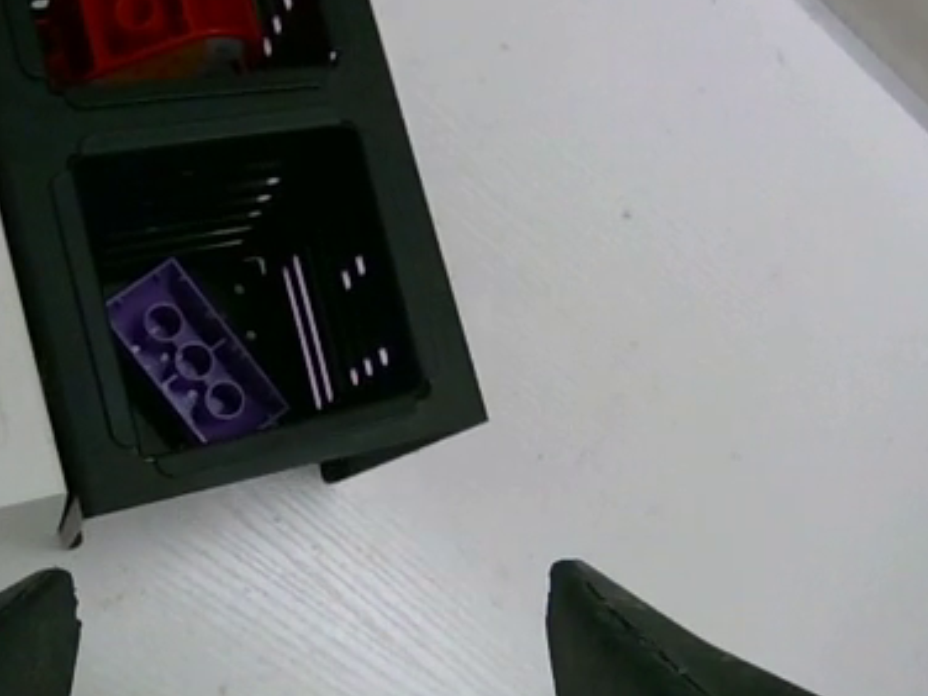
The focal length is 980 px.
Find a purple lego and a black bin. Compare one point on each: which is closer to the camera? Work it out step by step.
Purple lego: at (169, 324), depth ≈ 32.8 cm
Black bin: at (267, 181), depth ≈ 28.3 cm
Depths: 28.3 < 32.8
Closer: black bin
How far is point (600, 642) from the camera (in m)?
0.117
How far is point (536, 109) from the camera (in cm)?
43.4
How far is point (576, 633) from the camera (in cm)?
13.0
